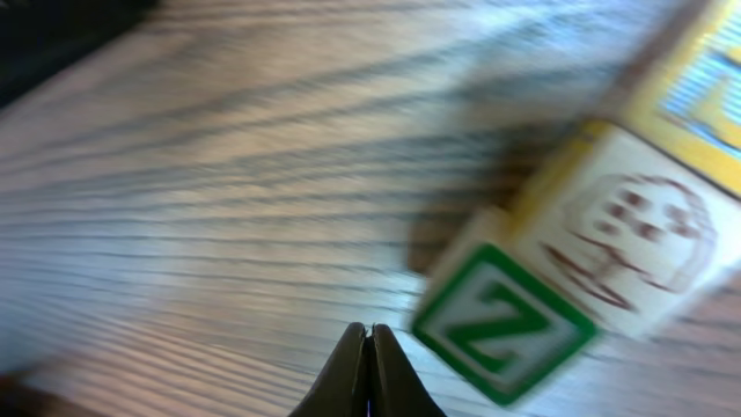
Q: Before the grasp: does the green-lettered block near 498,324 fit within a 2 inches grip aperture?
A: Yes.
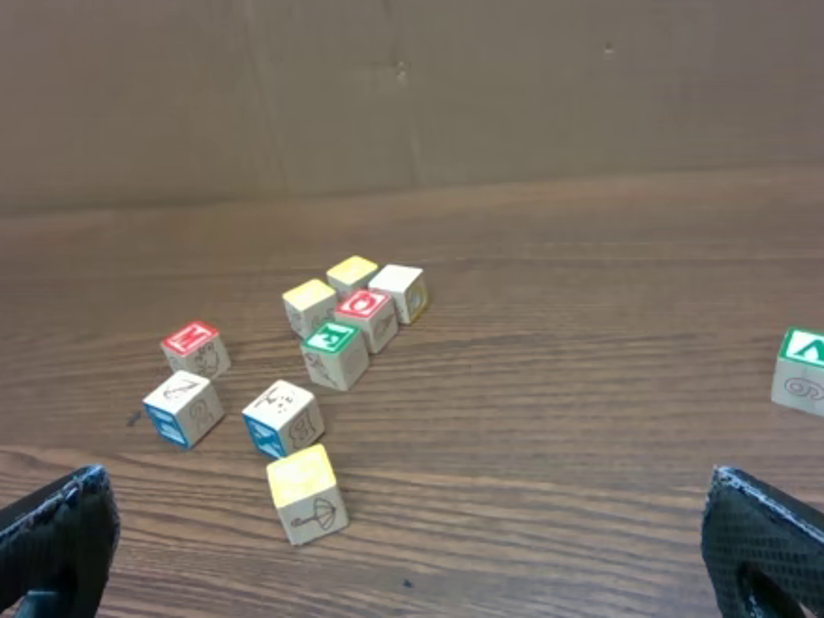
Q: Before the grasp: does the cube near 305,489 fit within a 0.7 inches grip aperture?
A: No.
